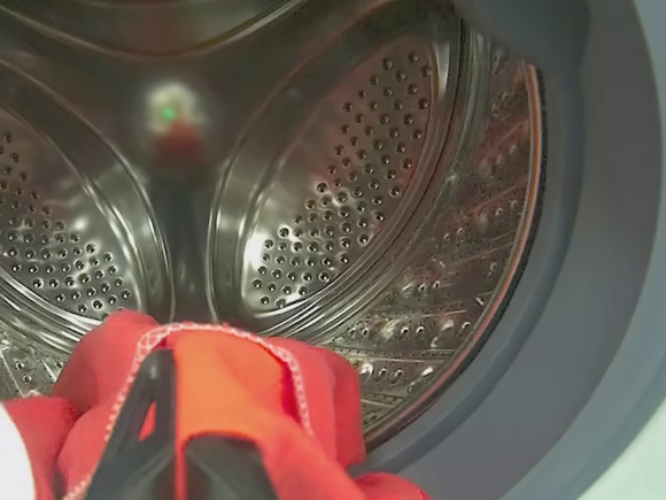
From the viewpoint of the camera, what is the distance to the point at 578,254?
0.210 m

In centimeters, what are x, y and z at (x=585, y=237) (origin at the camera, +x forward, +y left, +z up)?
(20.6, -7.8, 0.4)

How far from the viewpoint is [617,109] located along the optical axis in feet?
0.569

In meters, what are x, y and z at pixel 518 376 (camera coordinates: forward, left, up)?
(0.234, -0.067, -0.048)

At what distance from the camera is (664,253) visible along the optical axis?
7.16 inches

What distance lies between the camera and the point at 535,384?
227mm

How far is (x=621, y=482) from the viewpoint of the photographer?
22.8 cm

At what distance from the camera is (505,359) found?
0.789 feet

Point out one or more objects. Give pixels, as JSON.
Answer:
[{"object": "drum", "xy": [179, 43]}]

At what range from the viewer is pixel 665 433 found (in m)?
0.220

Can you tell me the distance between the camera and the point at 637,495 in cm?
23.2
